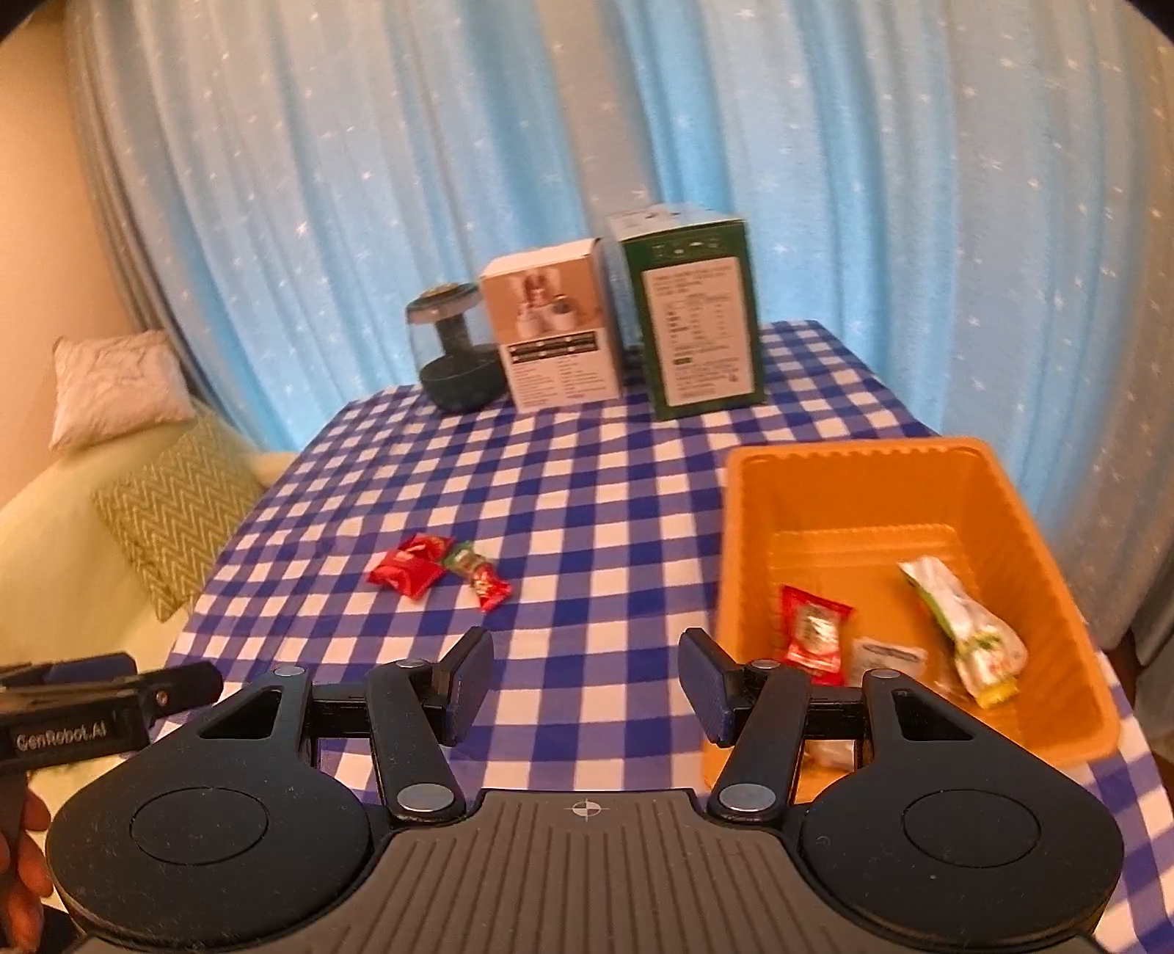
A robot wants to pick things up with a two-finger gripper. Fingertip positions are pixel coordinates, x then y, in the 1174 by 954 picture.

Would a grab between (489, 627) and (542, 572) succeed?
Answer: No

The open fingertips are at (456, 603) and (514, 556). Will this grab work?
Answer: Yes

